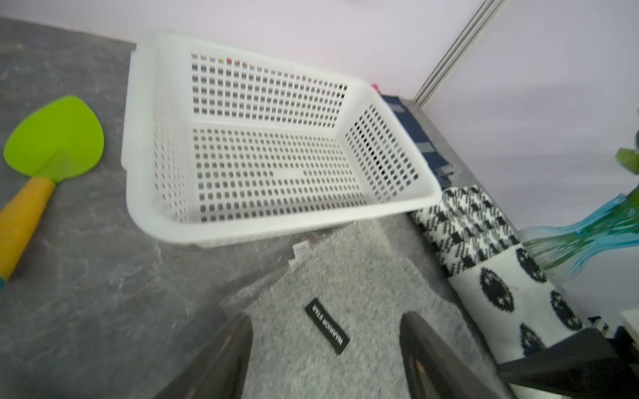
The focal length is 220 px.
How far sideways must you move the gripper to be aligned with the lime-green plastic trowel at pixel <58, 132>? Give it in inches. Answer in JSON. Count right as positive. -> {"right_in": -11.5}
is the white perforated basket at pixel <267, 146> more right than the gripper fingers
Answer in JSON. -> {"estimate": false}
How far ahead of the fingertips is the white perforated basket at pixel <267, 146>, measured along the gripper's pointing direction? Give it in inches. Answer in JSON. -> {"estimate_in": 11.7}
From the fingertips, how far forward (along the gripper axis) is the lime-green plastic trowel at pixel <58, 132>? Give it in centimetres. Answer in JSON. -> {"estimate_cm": 19.0}
